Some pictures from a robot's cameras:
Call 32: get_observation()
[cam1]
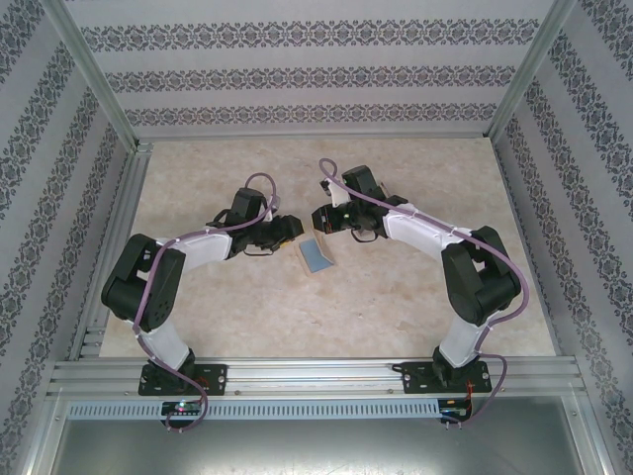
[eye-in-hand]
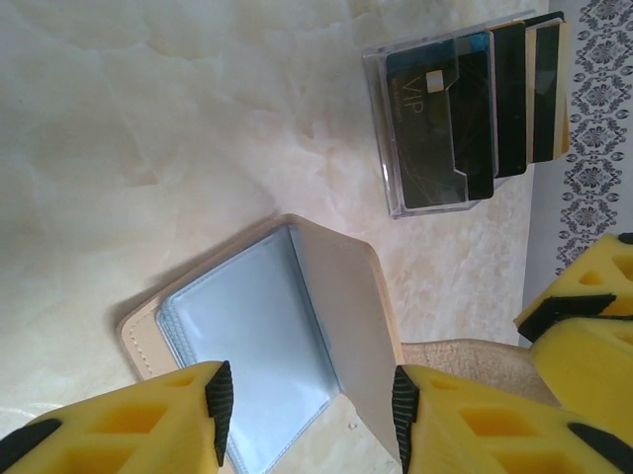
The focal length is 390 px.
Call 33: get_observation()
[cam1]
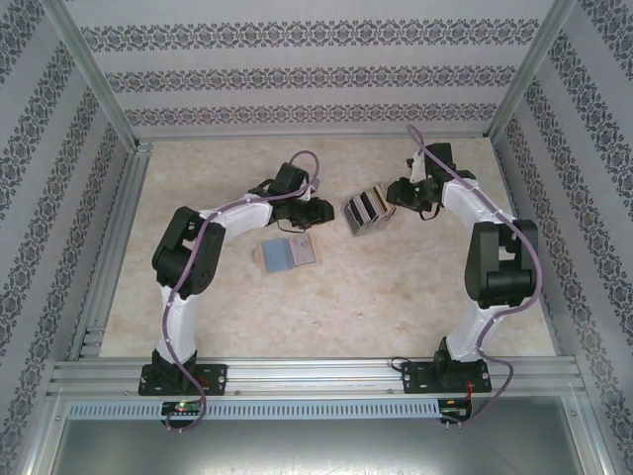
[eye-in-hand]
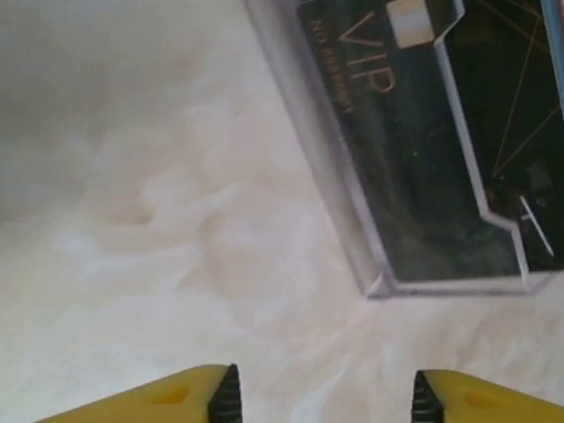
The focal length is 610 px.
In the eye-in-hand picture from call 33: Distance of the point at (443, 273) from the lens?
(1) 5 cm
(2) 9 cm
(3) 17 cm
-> (3) 17 cm
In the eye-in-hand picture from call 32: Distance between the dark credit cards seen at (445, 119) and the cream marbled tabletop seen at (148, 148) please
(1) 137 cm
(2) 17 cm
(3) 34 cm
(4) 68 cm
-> (2) 17 cm
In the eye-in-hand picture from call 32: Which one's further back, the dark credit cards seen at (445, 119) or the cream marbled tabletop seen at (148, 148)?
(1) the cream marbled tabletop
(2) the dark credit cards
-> (2) the dark credit cards
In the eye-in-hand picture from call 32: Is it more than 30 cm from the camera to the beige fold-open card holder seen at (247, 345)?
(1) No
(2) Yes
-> (1) No
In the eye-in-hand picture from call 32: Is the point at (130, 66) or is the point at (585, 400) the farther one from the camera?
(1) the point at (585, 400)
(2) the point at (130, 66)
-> (2) the point at (130, 66)
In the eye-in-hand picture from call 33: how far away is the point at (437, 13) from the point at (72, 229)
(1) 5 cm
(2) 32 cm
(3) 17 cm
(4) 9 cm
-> (4) 9 cm
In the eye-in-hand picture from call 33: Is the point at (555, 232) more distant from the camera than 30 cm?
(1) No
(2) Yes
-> (1) No
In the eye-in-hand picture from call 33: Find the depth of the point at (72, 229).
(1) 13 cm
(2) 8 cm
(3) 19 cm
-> (1) 13 cm
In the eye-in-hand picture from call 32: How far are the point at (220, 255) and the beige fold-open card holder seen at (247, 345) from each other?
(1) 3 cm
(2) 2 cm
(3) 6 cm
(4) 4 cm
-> (4) 4 cm
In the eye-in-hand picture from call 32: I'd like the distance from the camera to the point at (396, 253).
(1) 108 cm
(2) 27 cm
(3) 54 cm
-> (2) 27 cm
